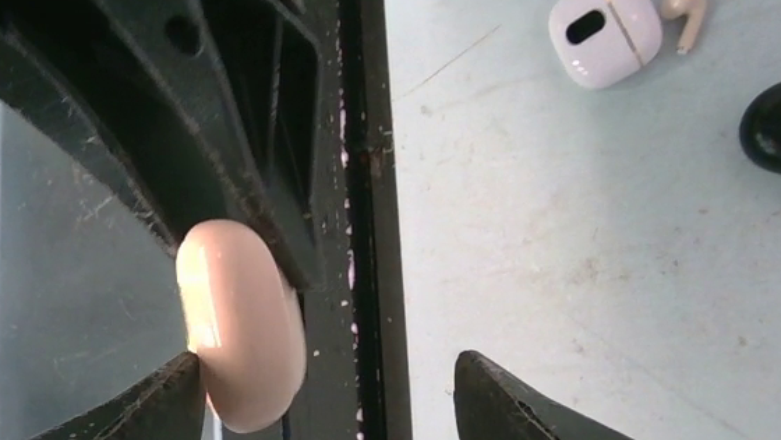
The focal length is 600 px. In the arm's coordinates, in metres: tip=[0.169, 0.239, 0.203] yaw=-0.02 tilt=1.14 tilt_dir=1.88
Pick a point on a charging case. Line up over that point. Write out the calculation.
Charging case: at (601, 23)
Spot straight below the gripper: (553, 371)
Gap right in the image ≈ 0.042 m
Gap up in the image ≈ 0.162 m
Image right, in the arm's axes = (cos(yaw), sin(yaw)) = (cos(-0.02), sin(-0.02)) = (1.000, -0.020)
Image up, in the arm's axes = (-sin(yaw), cos(yaw)) = (0.020, 1.000)
Move = gap right × image right + gap up × image up = 0.042 × (1.000, -0.020) + 0.162 × (0.020, 1.000) = (0.045, 0.161) m
Target = tip + move = (0.169, 0.239) + (0.045, 0.161) = (0.214, 0.400) m
Length of the move = √(0.045² + 0.161²) = 0.167 m
Lined up before the move (within 0.02 m)? 0.167 ≥ 0.02, so no
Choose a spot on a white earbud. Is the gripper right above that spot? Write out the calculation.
White earbud: at (684, 2)
Spot straight below the gripper: (553, 371)
Gap right in the image ≈ 0.075 m
Gap up in the image ≈ 0.168 m
Image right, in the arm's axes = (cos(yaw), sin(yaw)) = (cos(-0.02), sin(-0.02)) = (1.000, -0.020)
Image up, in the arm's axes = (-sin(yaw), cos(yaw)) = (0.020, 1.000)
Move = gap right × image right + gap up × image up = 0.075 × (1.000, -0.020) + 0.168 × (0.020, 1.000) = (0.078, 0.167) m
Target = tip + move = (0.169, 0.239) + (0.078, 0.167) = (0.247, 0.406) m
Length of the move = √(0.078² + 0.167²) = 0.184 m
Lined up (within 0.02 m)? 0.184 ≥ 0.02, so no
